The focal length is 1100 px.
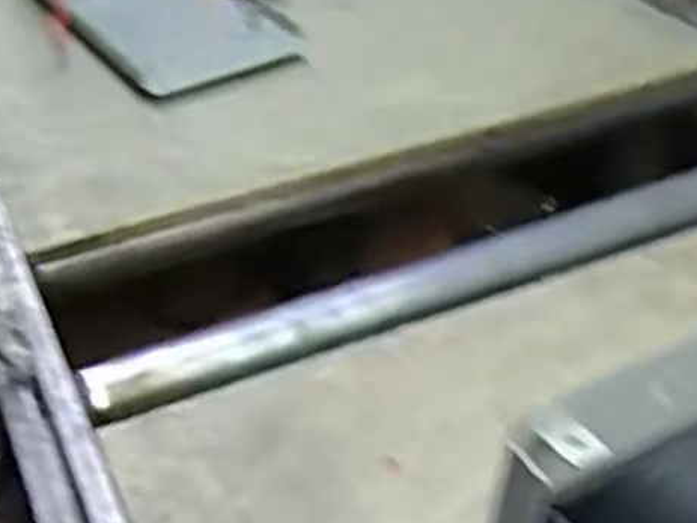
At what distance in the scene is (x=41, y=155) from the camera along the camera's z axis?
32.66 inches

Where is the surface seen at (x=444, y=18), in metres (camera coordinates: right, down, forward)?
(0.087, -0.221, 0.995)

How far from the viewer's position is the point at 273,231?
83.3 cm

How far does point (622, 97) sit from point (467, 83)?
128 mm

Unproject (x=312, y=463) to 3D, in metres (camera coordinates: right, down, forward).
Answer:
(-0.020, 0.108, 0.590)

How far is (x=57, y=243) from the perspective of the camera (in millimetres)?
750

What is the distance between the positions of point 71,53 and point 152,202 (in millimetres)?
210

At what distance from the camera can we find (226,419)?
0.614m

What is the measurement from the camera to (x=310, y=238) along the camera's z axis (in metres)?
0.869

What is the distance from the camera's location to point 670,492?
0.998 ft

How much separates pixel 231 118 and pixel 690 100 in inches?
15.80

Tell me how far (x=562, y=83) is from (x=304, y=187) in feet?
0.845

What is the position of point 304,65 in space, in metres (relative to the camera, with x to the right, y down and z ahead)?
(-0.038, -0.167, 0.929)

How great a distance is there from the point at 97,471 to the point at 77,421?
0.126 feet

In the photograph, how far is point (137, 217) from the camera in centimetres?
77.5

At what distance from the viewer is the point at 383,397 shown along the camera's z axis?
62.1 centimetres

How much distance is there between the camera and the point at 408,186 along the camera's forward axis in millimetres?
879
